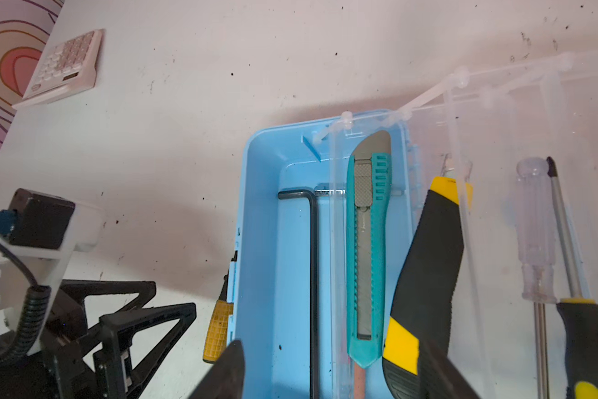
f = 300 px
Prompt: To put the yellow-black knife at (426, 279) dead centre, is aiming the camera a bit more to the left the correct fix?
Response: no

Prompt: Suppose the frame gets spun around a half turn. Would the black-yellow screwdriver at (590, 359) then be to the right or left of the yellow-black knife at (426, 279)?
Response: left

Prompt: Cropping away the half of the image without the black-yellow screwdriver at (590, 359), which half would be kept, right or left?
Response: right

